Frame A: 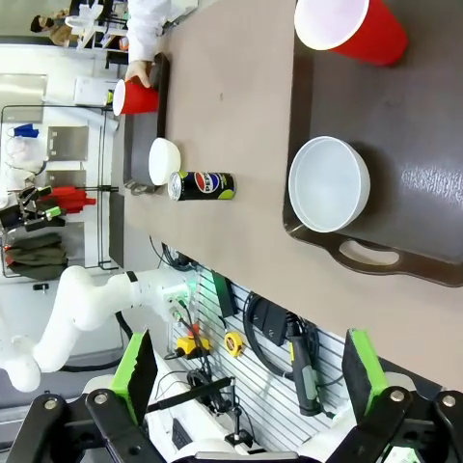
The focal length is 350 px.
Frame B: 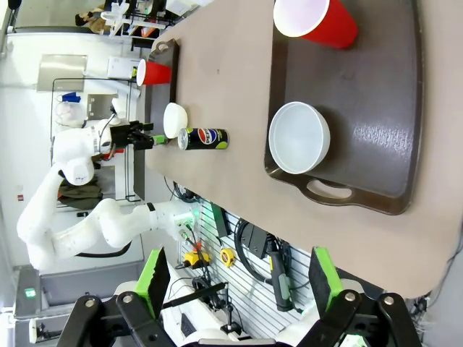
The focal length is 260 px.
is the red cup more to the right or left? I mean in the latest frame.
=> left
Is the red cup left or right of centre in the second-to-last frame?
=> right
